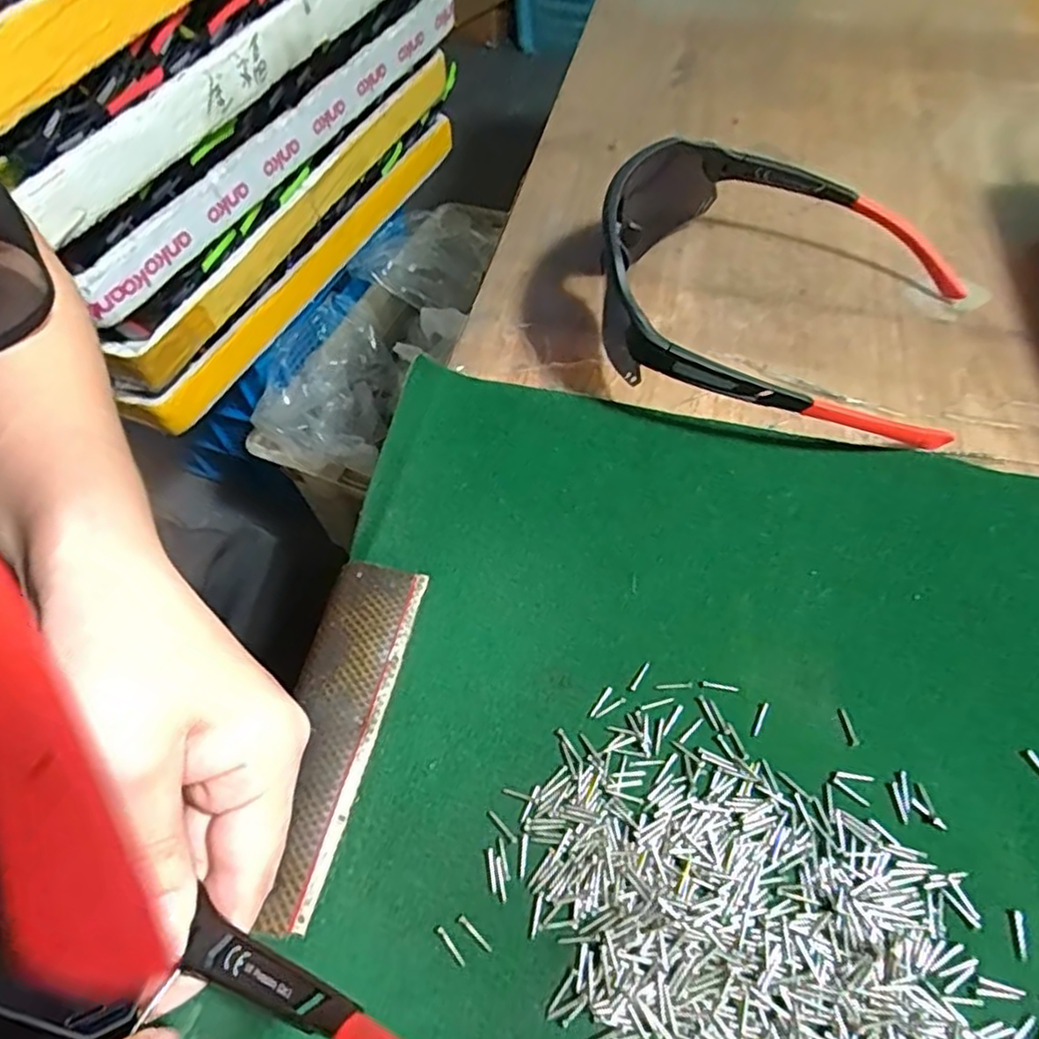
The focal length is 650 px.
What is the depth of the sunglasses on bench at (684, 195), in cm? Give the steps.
Endpoints: (601, 215), (967, 296)
Physical size ~ 17.3 cm
Size in the image = sqrt((967 - 601)**2 + (296 - 215)**2) = 375 px
Distance from the camera = focal length * physical size / size in the image = 650 * 17.3 / 375 = 30.0 cm
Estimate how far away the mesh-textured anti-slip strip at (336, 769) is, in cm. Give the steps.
Endpoints: (386, 568), (260, 934)
Physical size ~ 13.1 cm
Size in the image = sqrt((386 - 260)**2 + (934 - 568)**2) = 387 px
Distance from the camera = focal length * physical size / size in the image = 650 * 13.1 / 387 = 22.0 cm
